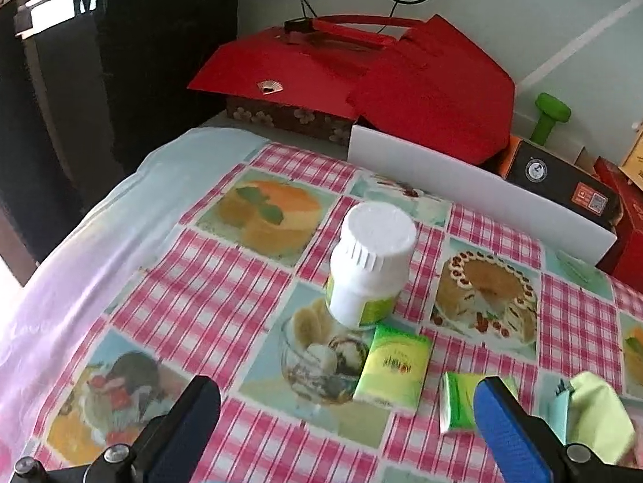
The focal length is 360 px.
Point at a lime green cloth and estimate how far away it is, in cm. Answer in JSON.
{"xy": [598, 418], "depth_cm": 22.2}
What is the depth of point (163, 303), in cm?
27.9
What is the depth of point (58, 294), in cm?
26.1
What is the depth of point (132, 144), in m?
0.531
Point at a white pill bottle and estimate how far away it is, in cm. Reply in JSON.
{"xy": [370, 259], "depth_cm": 22.3}
